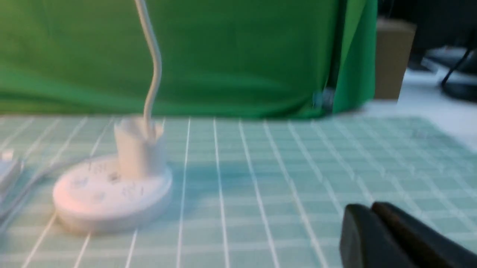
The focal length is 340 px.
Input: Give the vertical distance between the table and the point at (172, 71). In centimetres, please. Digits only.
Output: 8.4
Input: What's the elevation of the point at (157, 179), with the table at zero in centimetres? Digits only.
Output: 3.0
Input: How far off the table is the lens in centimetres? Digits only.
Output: 26.0
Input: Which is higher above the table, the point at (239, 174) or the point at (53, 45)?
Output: point at (53, 45)
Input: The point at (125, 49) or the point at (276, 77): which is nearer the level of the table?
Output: point at (276, 77)
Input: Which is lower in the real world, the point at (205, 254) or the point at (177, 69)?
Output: point at (205, 254)
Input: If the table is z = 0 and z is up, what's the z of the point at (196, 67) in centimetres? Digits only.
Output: 9.2
